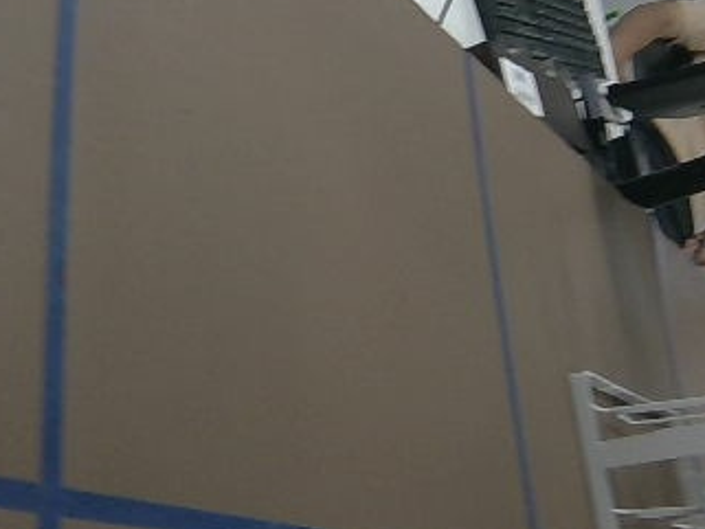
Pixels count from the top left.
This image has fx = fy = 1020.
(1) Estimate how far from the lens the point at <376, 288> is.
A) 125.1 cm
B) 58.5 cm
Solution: B
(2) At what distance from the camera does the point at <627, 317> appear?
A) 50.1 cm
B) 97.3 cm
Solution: B
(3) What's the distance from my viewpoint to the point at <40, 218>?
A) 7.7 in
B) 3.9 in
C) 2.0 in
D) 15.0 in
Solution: D
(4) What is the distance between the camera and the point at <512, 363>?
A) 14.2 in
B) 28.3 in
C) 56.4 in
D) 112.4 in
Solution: B
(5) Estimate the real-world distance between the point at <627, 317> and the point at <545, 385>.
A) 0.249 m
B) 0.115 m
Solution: A
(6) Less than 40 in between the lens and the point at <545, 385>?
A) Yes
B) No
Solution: A
